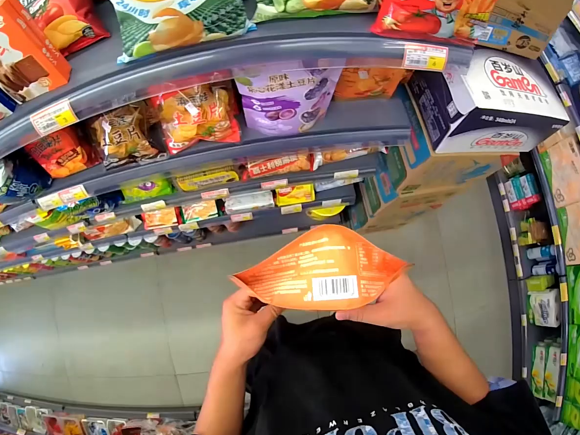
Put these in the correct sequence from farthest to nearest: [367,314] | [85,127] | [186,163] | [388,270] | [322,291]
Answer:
[186,163] → [85,127] → [367,314] → [388,270] → [322,291]

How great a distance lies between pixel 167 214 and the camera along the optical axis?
98.4 cm

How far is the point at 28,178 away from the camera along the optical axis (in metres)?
0.444

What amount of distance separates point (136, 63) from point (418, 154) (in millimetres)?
601

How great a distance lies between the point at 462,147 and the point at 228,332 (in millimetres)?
586

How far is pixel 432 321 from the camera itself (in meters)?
0.347

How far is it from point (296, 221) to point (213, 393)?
3.314 feet

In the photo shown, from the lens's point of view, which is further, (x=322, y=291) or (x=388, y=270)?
(x=388, y=270)

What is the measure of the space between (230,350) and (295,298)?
0.186 m

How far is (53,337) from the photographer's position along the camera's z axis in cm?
129.4

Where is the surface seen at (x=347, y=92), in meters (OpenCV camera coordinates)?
(0.117, -0.248, 0.555)

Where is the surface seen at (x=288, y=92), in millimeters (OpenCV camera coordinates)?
(1, -197, 445)

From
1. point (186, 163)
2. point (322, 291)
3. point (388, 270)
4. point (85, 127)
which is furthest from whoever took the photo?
point (186, 163)

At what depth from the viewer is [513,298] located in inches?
55.79

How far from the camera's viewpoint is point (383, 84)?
549mm

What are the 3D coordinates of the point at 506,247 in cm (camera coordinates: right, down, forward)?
(132.3, 14.6, 147.9)

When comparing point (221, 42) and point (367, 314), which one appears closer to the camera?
point (221, 42)

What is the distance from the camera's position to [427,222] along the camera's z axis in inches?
54.61

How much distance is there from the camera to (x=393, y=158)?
785mm

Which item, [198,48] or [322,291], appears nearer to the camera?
[322,291]

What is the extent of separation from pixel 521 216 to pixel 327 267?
179.1cm

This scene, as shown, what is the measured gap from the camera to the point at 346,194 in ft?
3.543

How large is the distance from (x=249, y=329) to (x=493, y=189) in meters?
1.769
